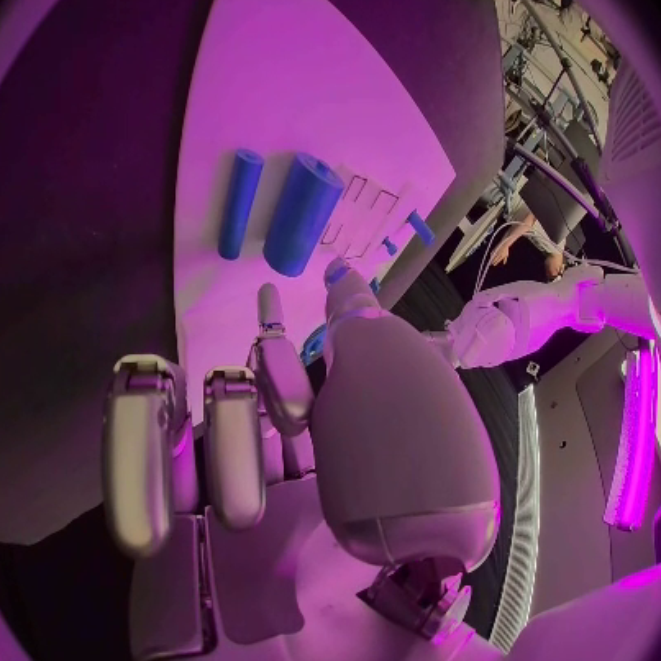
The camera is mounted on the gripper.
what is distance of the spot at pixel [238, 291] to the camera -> 169 millimeters
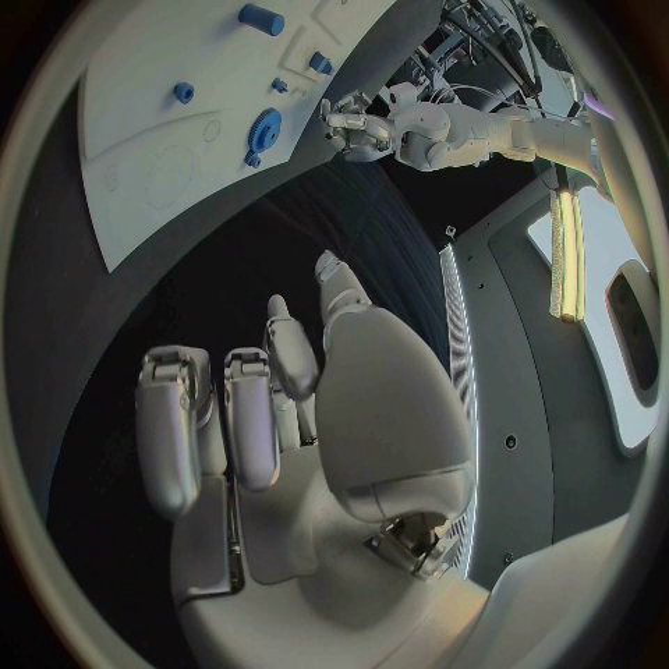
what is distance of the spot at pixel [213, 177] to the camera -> 197 millimeters
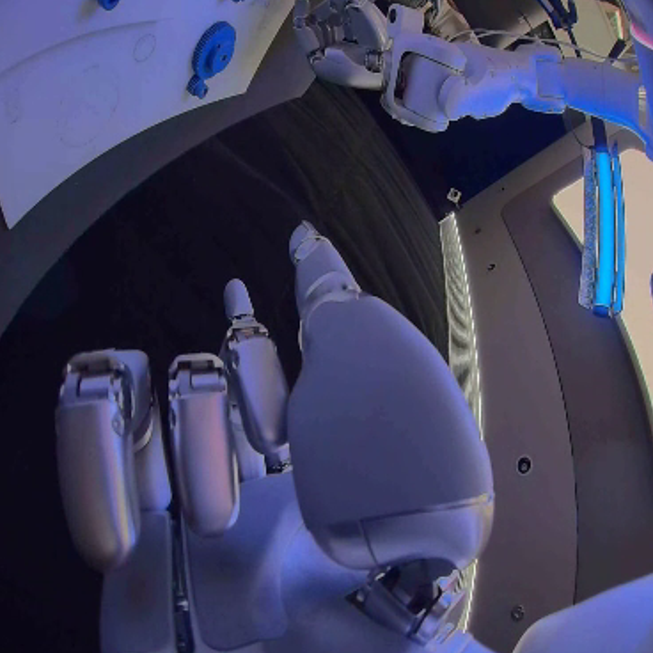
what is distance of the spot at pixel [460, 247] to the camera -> 2591 millimeters
